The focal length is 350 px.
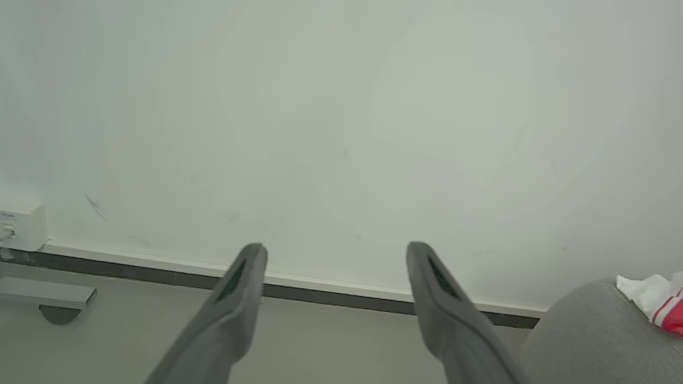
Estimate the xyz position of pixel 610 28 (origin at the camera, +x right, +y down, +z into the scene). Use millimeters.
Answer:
(462, -281, 620)

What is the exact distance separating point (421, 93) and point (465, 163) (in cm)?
17.0

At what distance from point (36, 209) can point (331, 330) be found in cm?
65.4

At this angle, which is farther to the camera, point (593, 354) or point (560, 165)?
point (560, 165)

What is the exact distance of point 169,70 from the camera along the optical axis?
23.21 inches

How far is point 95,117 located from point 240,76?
27.5 cm

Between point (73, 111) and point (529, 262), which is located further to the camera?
point (529, 262)

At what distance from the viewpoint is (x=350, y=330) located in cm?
77.2

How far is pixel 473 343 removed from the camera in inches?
2.73

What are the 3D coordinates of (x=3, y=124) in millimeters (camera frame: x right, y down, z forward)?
(-612, -126, 597)

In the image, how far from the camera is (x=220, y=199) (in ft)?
2.279

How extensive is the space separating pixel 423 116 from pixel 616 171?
0.447 m

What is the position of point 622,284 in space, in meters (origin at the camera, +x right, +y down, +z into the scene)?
(0.454, 0.148, 0.551)

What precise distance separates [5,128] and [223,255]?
46.2 cm

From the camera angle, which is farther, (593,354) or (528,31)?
(528,31)

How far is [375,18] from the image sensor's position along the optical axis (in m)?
0.588

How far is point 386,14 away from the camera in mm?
586

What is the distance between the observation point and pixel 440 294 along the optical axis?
0.269 feet

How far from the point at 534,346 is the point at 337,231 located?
1.436 feet

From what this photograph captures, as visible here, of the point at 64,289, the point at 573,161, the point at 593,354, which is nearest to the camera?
the point at 593,354

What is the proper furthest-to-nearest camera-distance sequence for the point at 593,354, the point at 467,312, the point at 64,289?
1. the point at 64,289
2. the point at 593,354
3. the point at 467,312

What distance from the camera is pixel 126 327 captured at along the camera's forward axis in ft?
2.087

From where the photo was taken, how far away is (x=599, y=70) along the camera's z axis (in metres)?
0.650
